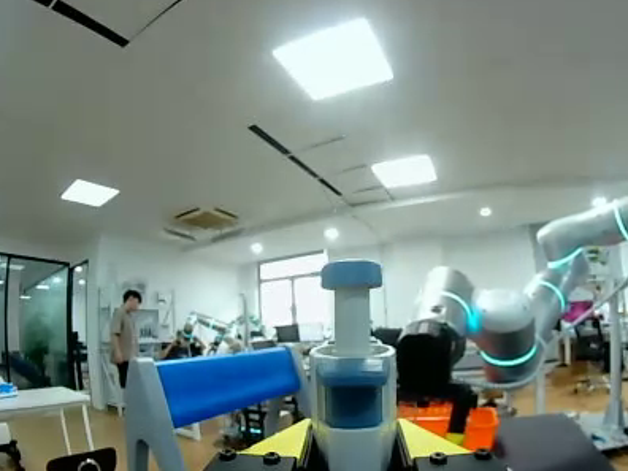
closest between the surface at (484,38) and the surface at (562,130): The surface at (484,38)
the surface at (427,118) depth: 2.58 m
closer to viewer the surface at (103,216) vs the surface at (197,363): The surface at (197,363)
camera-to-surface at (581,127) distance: 2.30 m
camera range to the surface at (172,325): 4.80 m
